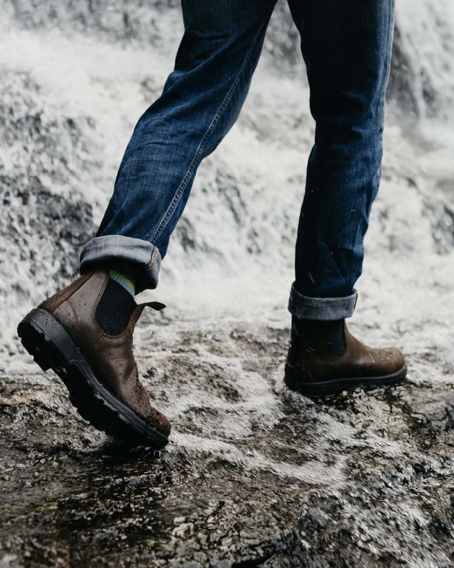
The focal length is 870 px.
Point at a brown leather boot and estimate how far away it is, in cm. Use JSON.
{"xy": [94, 361], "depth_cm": 125.1}
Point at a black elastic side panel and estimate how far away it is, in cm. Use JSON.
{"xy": [115, 308], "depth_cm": 127.9}
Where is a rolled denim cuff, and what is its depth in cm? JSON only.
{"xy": [125, 253], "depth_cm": 125.9}
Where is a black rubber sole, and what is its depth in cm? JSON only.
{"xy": [83, 381], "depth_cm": 123.3}
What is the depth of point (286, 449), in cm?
140.9
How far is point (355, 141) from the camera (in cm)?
145.2
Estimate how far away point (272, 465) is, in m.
1.340
